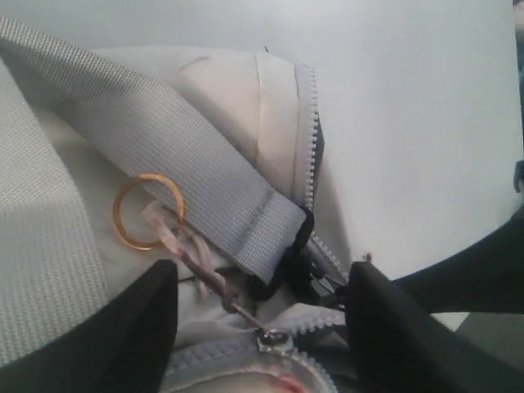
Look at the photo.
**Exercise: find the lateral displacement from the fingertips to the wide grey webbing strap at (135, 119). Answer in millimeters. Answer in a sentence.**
The side offset from the fingertips to the wide grey webbing strap at (135, 119) works out to 54 millimeters to the left.

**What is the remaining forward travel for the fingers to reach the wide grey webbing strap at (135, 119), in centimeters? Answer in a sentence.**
For the fingertips to be even with the wide grey webbing strap at (135, 119), the arm must advance 6.5 centimeters.

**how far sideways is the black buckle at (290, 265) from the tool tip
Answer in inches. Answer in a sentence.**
To line the gripper up with the black buckle at (290, 265), it needs to move 0.5 inches to the right.

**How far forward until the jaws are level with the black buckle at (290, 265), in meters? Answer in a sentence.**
Along the gripper's pointing direction, the black buckle at (290, 265) lies ahead of the fingertips by 0.085 meters.

